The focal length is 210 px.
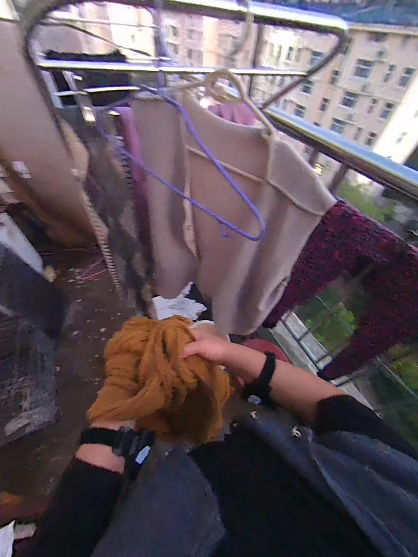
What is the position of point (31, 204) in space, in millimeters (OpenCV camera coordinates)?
(-1447, -601, 1739)

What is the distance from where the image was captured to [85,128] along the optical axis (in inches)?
18.10

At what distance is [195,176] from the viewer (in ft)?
1.712

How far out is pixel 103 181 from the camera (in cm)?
54.3

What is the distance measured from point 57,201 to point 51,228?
0.248 m

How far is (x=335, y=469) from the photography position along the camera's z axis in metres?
0.206

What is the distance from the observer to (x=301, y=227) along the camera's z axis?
0.421 metres

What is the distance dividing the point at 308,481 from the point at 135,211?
0.700 meters

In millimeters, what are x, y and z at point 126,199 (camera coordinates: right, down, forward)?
(-238, -228, 614)

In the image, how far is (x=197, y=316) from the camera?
157.0 cm

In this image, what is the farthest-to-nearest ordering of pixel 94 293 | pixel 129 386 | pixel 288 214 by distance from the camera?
pixel 94 293 > pixel 288 214 > pixel 129 386

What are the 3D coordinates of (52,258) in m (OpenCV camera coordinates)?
(-1.470, -0.192, 2.006)

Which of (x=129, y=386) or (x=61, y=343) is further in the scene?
(x=61, y=343)

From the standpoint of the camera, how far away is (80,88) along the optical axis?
41.5 cm

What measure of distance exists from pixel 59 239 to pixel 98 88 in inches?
77.72

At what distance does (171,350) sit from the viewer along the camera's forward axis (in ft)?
1.297

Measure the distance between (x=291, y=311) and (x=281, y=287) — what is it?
880mm

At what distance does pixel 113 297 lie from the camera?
1759mm

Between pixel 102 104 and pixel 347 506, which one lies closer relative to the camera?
pixel 347 506

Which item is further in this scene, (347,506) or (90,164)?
(90,164)

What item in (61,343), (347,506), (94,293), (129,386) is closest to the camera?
(347,506)

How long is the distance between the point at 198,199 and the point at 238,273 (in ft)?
0.732

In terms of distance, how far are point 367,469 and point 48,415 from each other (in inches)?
59.93
